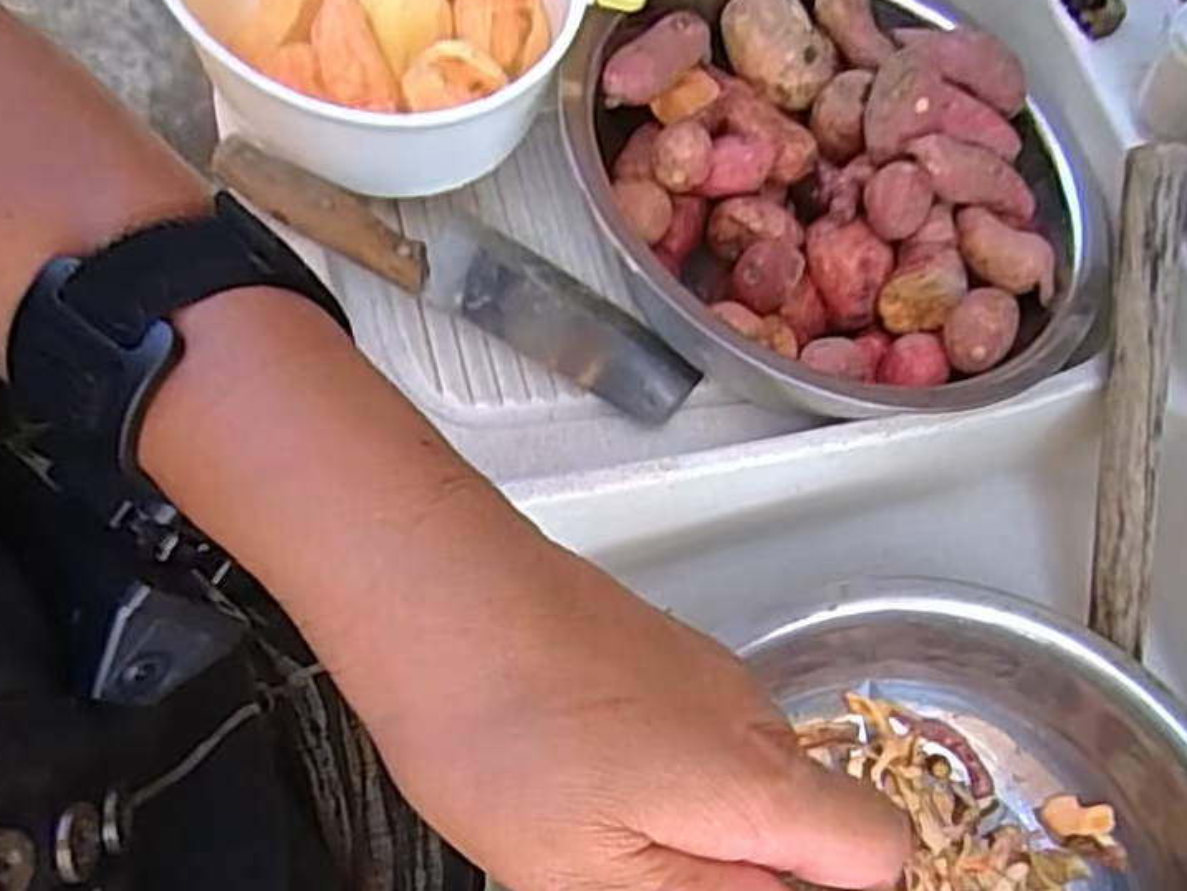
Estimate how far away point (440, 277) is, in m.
0.564
